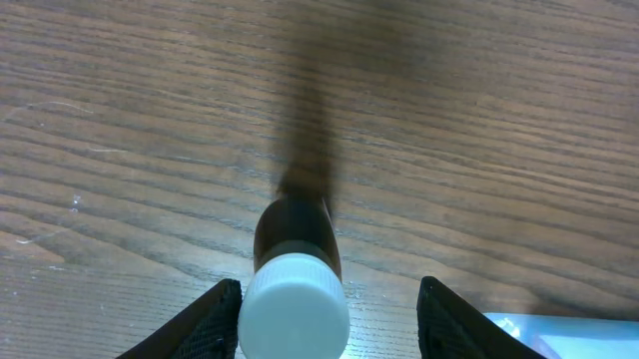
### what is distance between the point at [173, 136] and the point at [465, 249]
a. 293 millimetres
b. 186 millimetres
b

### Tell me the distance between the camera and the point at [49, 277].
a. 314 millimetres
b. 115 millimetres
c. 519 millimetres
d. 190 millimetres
d

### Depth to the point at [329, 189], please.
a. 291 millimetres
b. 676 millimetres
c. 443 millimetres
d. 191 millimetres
d

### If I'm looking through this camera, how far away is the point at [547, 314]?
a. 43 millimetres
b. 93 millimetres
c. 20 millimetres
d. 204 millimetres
d

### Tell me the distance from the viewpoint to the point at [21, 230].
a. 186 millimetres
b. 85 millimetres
a

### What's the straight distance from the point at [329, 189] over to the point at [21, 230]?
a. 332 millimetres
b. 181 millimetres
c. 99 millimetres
b

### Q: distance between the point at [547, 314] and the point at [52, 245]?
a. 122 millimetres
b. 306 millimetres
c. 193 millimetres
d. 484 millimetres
b

